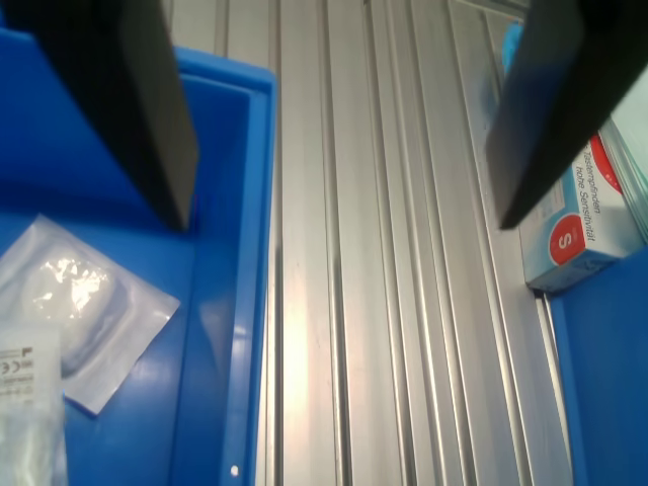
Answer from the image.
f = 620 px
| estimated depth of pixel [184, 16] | 17 in. |
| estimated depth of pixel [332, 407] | 14 in. |
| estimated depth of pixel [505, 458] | 15 in. |
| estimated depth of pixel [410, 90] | 20 in. |
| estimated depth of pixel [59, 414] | 11 in. |
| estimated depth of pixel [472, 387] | 16 in. |
